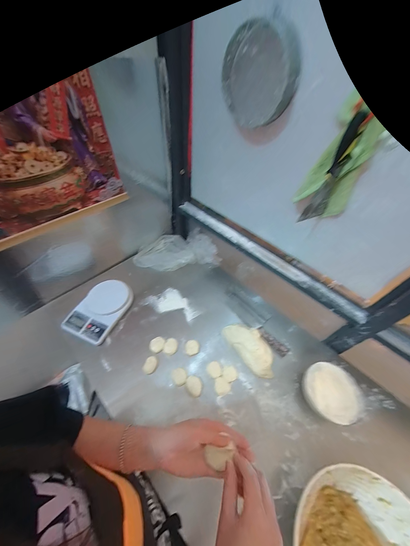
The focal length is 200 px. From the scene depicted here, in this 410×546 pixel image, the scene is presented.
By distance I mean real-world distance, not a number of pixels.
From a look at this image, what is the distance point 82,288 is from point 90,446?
571 mm

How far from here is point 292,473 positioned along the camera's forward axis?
1.478 ft

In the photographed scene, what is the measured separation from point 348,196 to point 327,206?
4.4 centimetres

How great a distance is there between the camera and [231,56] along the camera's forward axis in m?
0.42

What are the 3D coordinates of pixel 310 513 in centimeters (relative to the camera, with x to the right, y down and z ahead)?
(20.7, 47.2, 38.5)

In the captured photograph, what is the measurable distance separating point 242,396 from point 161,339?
288mm

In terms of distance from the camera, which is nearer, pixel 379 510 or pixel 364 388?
pixel 379 510

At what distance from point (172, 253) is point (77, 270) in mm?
345

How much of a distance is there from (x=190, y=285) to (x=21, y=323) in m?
0.57

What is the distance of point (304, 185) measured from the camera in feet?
1.49

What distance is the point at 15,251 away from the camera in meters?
0.53

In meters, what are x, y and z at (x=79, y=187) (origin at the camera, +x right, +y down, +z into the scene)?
(-0.344, -0.235, 0.539)

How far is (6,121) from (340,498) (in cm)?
95.0

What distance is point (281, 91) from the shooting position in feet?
1.27

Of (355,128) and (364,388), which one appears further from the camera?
(364,388)

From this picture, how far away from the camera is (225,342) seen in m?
0.65

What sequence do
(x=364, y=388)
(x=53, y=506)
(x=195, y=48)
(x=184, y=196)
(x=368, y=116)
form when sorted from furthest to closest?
(x=184, y=196), (x=364, y=388), (x=195, y=48), (x=368, y=116), (x=53, y=506)

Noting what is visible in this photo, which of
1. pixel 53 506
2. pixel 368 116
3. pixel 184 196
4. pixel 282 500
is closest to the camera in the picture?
pixel 53 506

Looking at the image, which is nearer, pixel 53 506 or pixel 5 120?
pixel 53 506

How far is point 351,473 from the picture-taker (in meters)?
0.39

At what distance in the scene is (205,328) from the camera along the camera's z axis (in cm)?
67.2

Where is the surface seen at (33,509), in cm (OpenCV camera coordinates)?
(-15.7, 21.8, 18.0)

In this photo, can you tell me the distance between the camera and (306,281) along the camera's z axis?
0.62 metres
